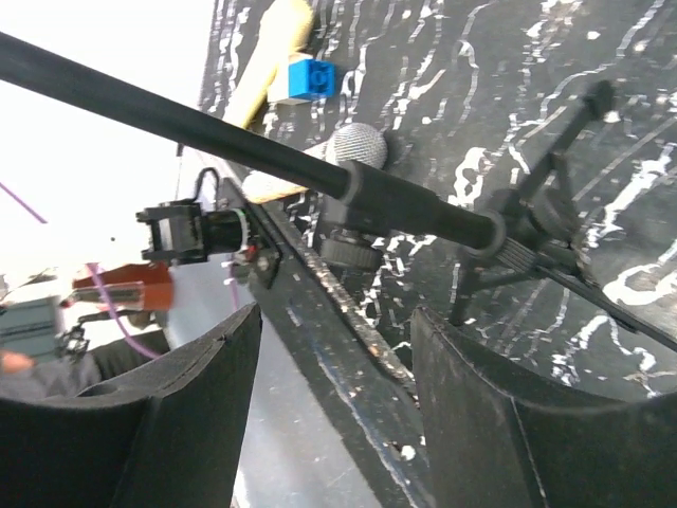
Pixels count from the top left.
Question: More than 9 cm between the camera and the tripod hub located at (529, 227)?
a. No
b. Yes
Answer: b. Yes

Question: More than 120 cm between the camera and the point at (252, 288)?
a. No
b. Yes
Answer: a. No

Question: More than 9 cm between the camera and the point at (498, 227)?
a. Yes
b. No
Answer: a. Yes

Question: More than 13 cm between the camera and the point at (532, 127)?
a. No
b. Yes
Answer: b. Yes

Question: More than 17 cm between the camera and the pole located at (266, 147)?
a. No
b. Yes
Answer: a. No

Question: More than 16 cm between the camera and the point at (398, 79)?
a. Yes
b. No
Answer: a. Yes

